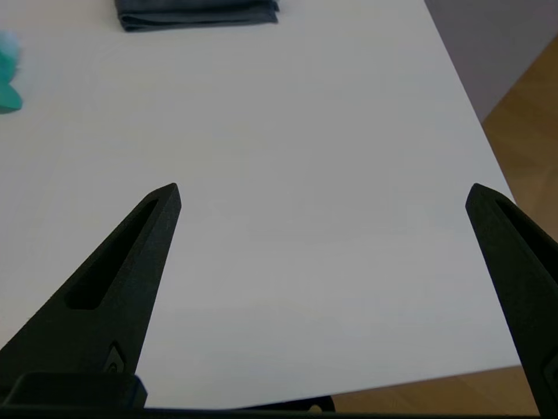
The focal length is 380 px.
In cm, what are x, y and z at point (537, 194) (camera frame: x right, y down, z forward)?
(103.2, -6.1, 146.1)

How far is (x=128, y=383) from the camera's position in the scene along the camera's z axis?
0.062 meters

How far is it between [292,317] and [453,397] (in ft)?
3.162

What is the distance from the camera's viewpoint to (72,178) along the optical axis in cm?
32.3

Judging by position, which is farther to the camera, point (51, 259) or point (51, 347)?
point (51, 259)

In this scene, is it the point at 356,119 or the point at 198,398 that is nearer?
the point at 198,398

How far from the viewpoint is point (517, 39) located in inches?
30.70

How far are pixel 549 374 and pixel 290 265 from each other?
0.760 ft

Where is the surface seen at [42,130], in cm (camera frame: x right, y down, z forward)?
(-21.4, -7.2, 34.3)

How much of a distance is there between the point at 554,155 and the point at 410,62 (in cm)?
152.4

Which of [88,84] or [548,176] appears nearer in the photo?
[88,84]

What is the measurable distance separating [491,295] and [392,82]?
252mm

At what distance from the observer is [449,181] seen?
370 mm

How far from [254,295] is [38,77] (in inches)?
11.92

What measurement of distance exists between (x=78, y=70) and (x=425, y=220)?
0.373 m

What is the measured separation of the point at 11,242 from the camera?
0.291 metres

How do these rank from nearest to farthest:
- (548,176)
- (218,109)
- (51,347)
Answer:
1. (51,347)
2. (218,109)
3. (548,176)

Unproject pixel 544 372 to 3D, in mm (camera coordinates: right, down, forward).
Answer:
(61, 37, 84)

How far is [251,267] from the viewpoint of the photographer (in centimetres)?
30.3

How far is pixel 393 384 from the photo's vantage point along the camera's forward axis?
272 mm

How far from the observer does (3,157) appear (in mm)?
325

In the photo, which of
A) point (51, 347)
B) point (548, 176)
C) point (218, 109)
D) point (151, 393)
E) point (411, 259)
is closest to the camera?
point (51, 347)

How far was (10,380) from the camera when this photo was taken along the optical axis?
6.4 centimetres
